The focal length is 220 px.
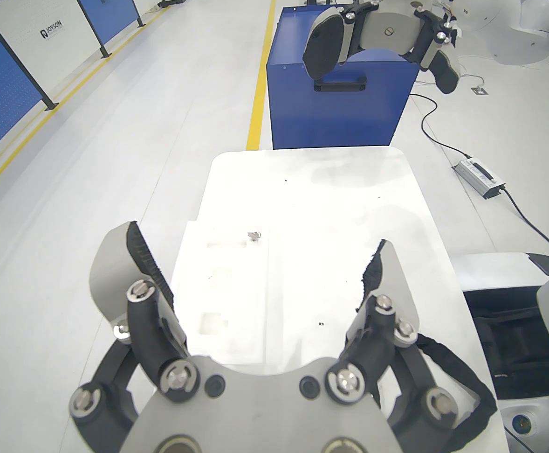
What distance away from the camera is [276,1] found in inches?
156.63

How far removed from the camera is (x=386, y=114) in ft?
2.25

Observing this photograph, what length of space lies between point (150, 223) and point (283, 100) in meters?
1.11

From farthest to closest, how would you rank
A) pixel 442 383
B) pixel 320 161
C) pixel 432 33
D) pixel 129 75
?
pixel 129 75, pixel 320 161, pixel 442 383, pixel 432 33

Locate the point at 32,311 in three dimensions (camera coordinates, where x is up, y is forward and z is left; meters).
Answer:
(-0.473, 1.078, 1.343)

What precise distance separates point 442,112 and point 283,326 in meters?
2.28

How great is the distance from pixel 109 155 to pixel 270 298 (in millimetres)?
2046

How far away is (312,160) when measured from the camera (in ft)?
2.28

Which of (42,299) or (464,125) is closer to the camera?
(42,299)

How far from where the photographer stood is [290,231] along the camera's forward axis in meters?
0.56

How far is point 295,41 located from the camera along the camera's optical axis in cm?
72.4

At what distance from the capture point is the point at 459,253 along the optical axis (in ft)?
3.77

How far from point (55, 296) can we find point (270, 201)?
54.83 inches

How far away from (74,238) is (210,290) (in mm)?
1457

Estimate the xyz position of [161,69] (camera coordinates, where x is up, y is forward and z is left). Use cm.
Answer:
(197.8, 266.9, 141.2)

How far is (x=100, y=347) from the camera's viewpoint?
97.4cm

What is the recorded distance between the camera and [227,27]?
331.7cm

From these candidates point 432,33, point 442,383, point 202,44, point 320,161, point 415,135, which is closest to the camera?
point 432,33

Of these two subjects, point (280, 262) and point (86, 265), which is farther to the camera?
point (86, 265)

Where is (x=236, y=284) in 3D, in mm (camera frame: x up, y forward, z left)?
(-120, 453, 79)

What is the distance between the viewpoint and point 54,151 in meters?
1.89

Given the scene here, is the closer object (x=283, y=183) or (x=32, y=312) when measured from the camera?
(x=283, y=183)

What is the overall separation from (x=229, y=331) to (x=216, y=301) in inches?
2.55
